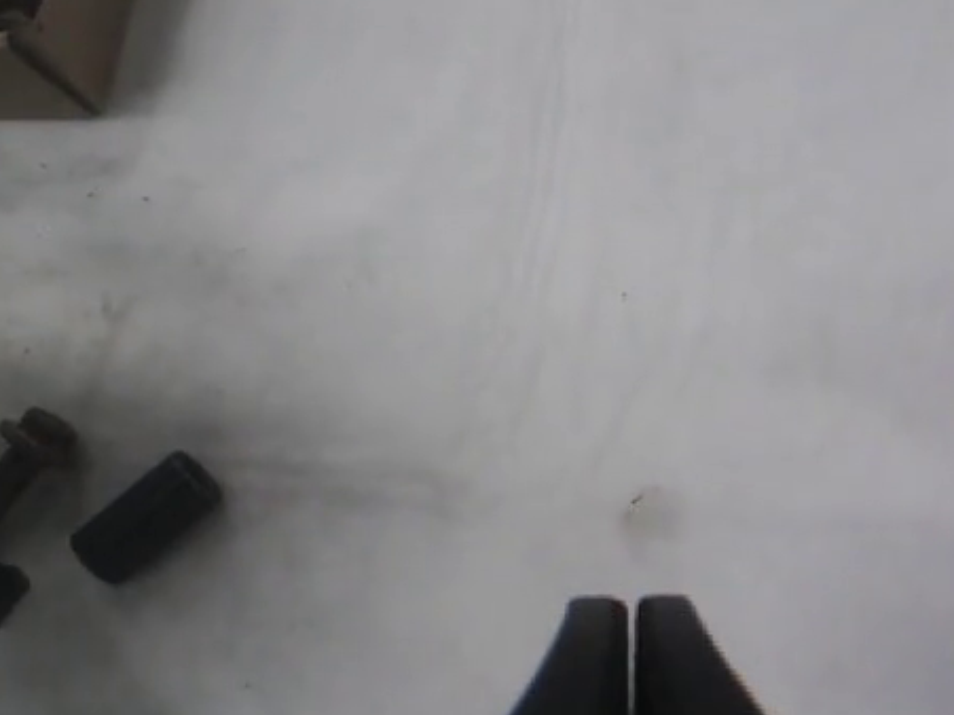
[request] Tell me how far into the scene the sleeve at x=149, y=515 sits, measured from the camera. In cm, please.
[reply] The depth of the sleeve at x=149, y=515 is 27.0 cm.
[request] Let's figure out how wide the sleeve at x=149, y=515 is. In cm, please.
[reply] The width across the sleeve at x=149, y=515 works out to 1.9 cm.
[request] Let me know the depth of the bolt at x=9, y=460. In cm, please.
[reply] The bolt at x=9, y=460 is at a depth of 28.2 cm.
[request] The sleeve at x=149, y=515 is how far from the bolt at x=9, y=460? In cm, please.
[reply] Taking depth into account, the bolt at x=9, y=460 and the sleeve at x=149, y=515 are 4.7 cm apart.
